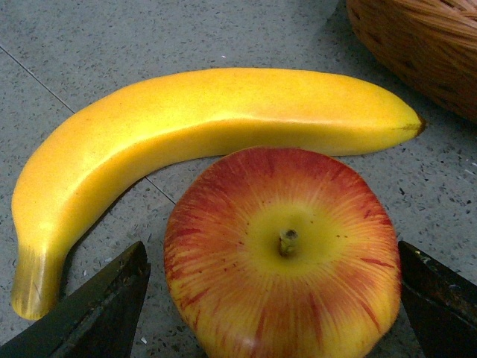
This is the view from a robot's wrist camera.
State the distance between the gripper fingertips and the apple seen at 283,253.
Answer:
Estimated at 2.7 centimeters.
